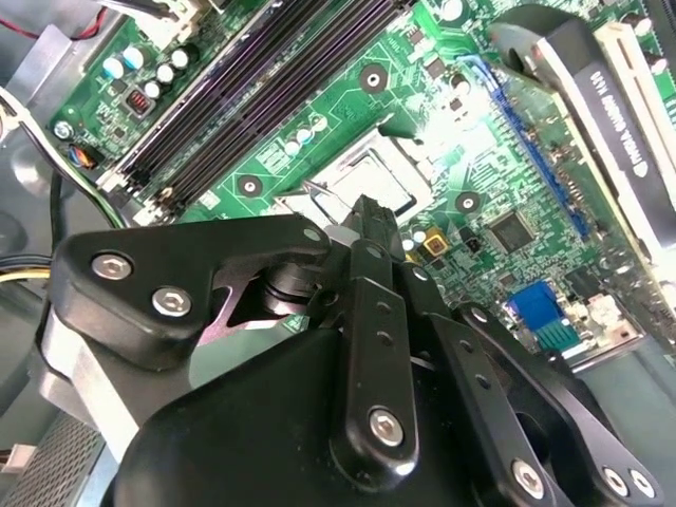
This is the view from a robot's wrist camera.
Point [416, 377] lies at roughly 89 millimeters from the camera.
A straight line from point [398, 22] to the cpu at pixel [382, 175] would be 63 millimeters long.
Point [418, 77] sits 175 millimeters from the camera.
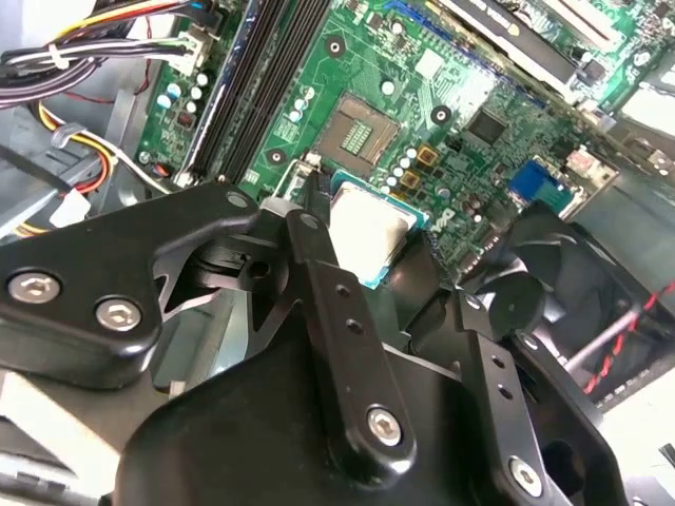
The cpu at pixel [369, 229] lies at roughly 152 millimeters from the camera.
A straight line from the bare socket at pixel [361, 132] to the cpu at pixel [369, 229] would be 127 millimeters long.
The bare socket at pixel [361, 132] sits 260 millimeters from the camera.
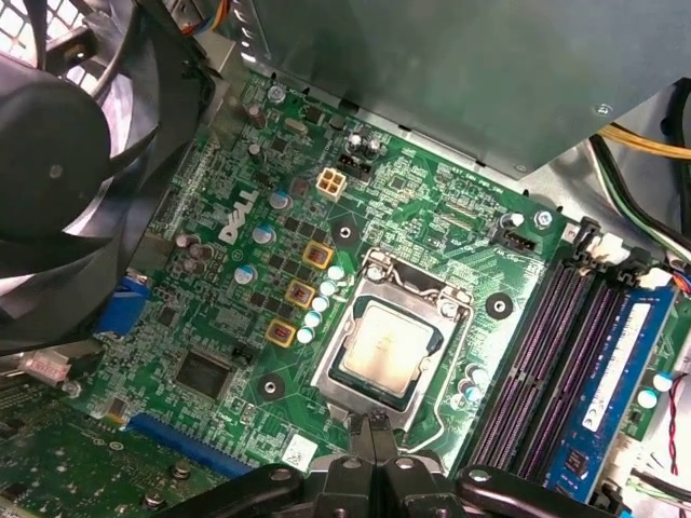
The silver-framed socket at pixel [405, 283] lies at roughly 185 millimeters from the camera.
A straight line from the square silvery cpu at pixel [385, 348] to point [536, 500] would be 94 millimeters long.
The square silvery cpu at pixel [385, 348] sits 181 millimeters from the camera.
